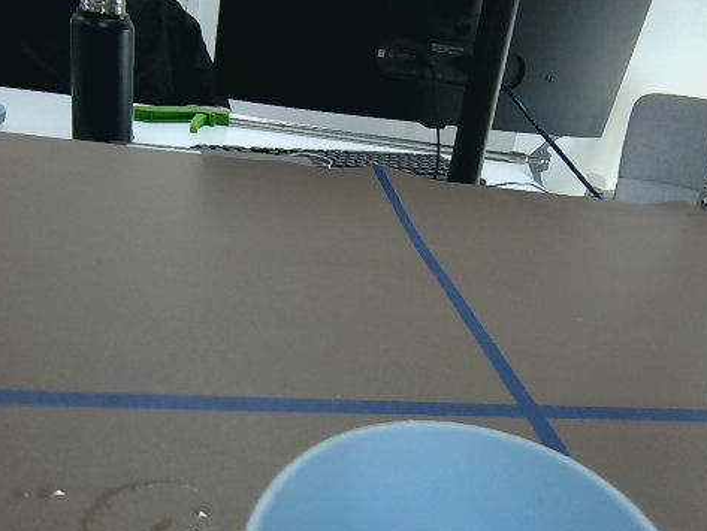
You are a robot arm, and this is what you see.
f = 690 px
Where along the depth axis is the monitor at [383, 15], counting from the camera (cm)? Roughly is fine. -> I'd estimate 75cm.
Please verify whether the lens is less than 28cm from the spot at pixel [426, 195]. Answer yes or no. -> no
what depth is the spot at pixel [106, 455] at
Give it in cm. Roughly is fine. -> Approximately 25cm.
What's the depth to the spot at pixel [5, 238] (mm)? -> Roughly 412mm.
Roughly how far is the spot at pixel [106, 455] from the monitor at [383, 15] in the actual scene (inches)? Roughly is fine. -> About 24in.
